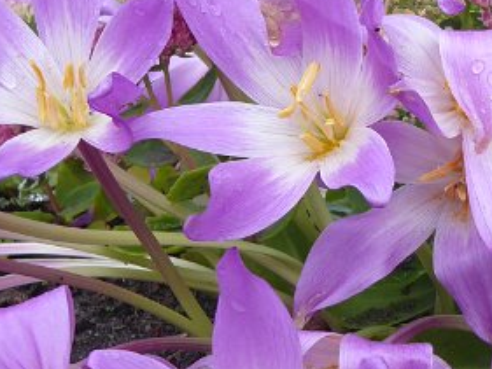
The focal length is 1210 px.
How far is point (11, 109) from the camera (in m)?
0.358
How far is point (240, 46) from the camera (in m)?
0.346
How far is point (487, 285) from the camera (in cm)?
34.4
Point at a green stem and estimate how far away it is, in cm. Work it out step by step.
Pixel: (146, 238)
Edges: (81, 142), (209, 334)
Size in the image = sqrt((209 - 81)^2 + (334 - 142)^2) = 231 px
Physical size ≈ 6.9 cm
Distance = focal length * physical size / size in the image = 1210 * 6.9 / 231 = 36.1 cm
